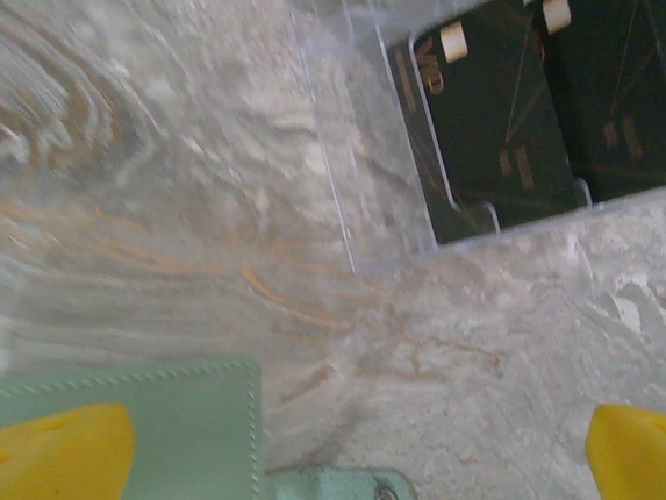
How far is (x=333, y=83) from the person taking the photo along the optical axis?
7.98 inches

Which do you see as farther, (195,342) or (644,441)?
(195,342)

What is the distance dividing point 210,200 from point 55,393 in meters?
0.077

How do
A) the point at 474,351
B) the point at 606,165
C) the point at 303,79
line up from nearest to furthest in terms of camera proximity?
1. the point at 606,165
2. the point at 303,79
3. the point at 474,351

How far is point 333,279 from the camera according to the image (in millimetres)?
186

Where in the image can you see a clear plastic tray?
[359,229]

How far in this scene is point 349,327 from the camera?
0.186 metres

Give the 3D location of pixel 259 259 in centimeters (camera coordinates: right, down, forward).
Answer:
(-2.7, 0.4, 17.2)

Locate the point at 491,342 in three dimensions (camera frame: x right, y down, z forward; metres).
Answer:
(0.079, 0.046, 0.224)

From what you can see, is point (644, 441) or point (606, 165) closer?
point (644, 441)

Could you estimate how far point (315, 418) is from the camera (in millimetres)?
172

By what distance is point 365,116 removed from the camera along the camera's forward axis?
20.8cm

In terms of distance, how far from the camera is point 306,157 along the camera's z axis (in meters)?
0.190

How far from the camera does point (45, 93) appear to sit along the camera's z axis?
147 millimetres

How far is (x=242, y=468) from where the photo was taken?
155mm

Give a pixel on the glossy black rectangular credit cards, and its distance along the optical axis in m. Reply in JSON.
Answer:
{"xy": [493, 120], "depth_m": 0.168}

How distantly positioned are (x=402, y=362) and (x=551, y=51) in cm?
13.6

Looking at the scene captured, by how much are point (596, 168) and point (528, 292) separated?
0.098 meters

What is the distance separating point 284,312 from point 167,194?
0.059m
